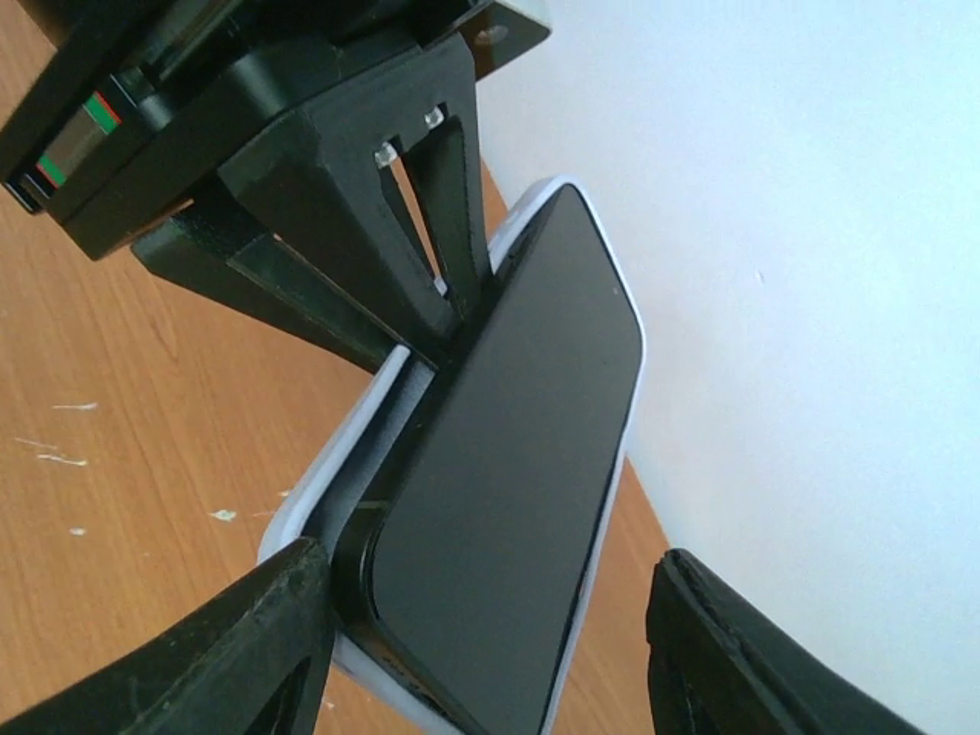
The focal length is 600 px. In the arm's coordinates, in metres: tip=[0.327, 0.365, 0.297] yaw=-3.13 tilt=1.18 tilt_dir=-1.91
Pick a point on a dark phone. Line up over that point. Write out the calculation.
Dark phone: at (464, 550)
Spot straight below the gripper: (453, 583)
Error right in the image: about 0.003 m
Error up in the image: about 0.007 m
Image right, in the arm's axes = (cos(yaw), sin(yaw)) = (cos(-3.13), sin(-3.13)) = (-1.000, -0.012)
Image up, in the arm's axes = (-sin(yaw), cos(yaw)) = (0.012, -1.000)
Move = error right * image right + error up * image up = 0.003 * (-1.000, -0.012) + 0.007 * (0.012, -1.000) = (-0.003, -0.007) m
Goal = tip + move = (0.327, 0.365) + (-0.003, -0.007) = (0.324, 0.358) m
Distance to move = sqrt((-0.003)^2 + (-0.007)^2) = 0.008 m
Lined up before moving (within 0.02 m)? 0.008 < 0.02, so yes
